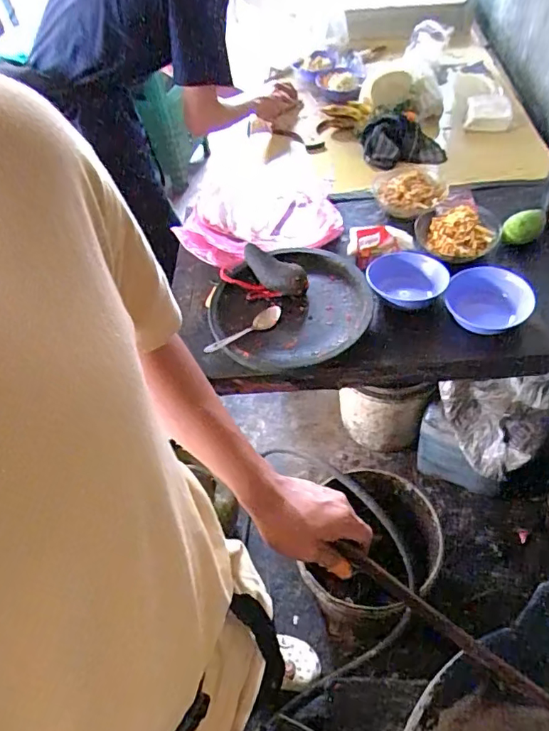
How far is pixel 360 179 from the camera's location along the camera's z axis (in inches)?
55.81

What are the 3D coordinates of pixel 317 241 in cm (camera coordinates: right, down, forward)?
(9.6, -27.5, 114.6)

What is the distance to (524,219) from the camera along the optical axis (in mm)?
1035

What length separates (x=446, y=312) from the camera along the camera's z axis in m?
0.93

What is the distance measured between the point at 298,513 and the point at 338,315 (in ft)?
1.66

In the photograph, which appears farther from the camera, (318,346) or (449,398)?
(449,398)

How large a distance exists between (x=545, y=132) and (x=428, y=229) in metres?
0.57

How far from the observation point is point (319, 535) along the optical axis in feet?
1.66

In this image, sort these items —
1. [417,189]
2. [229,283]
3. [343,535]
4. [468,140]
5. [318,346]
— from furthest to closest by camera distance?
1. [468,140]
2. [417,189]
3. [229,283]
4. [318,346]
5. [343,535]

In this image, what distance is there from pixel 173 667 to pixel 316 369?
0.62 meters

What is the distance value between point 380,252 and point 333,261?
0.328 feet

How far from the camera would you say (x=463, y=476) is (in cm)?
146.2

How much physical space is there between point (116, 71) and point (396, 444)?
1.24 meters

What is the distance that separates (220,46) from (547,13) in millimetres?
1030

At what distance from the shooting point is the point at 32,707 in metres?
0.22

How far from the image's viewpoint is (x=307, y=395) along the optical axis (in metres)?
1.77

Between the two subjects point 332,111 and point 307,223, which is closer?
point 307,223

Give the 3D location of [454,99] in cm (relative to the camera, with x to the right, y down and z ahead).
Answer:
(54.5, -80.8, 156.1)

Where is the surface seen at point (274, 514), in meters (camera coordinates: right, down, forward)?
(0.000, 0.145, 0.502)

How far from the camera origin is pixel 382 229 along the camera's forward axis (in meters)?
1.07

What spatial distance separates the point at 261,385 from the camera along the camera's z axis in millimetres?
952

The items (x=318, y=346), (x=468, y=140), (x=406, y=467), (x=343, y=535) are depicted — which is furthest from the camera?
(x=406, y=467)

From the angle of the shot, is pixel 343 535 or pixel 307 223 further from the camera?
pixel 307 223
